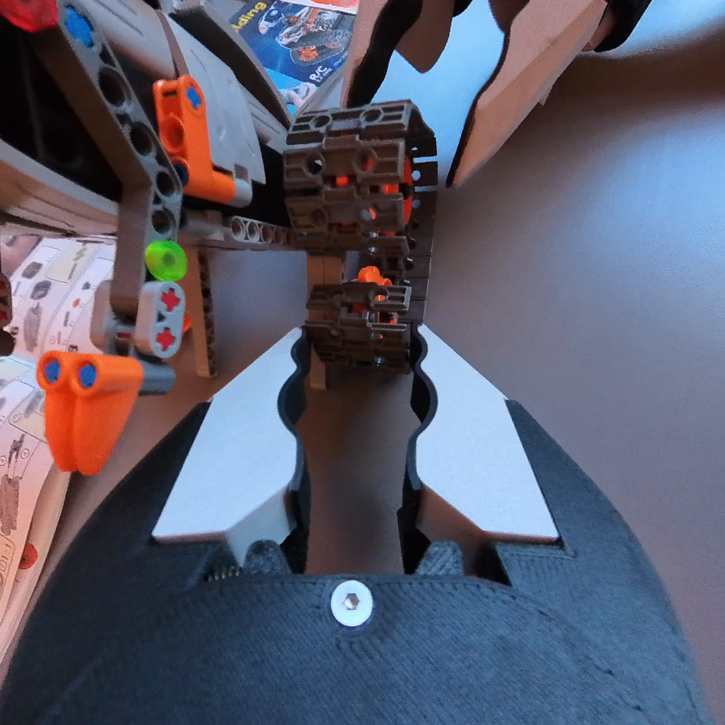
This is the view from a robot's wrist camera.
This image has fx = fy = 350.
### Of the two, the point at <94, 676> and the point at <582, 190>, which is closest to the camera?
the point at <94, 676>

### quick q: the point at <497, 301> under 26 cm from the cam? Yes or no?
yes

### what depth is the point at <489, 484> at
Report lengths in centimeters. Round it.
about 7 cm

